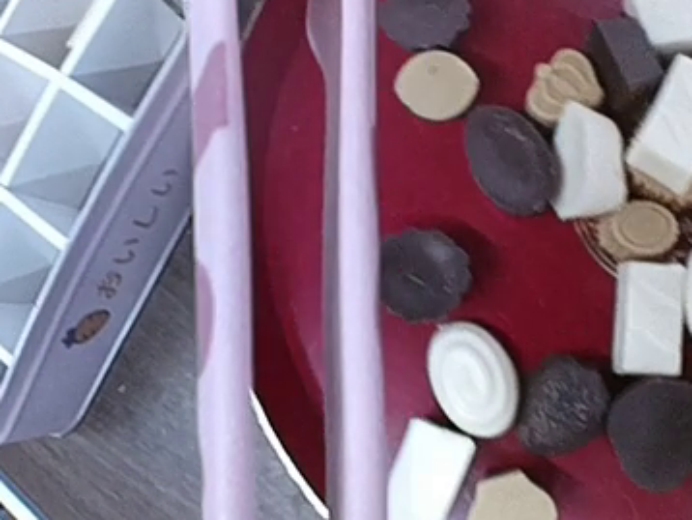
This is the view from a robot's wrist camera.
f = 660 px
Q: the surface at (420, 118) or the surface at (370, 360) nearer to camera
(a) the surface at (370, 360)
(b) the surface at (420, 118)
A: (a) the surface at (370, 360)
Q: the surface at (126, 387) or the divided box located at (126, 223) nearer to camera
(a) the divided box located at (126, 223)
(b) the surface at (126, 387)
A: (a) the divided box located at (126, 223)
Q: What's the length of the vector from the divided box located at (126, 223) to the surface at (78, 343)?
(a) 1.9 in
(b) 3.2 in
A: (a) 1.9 in
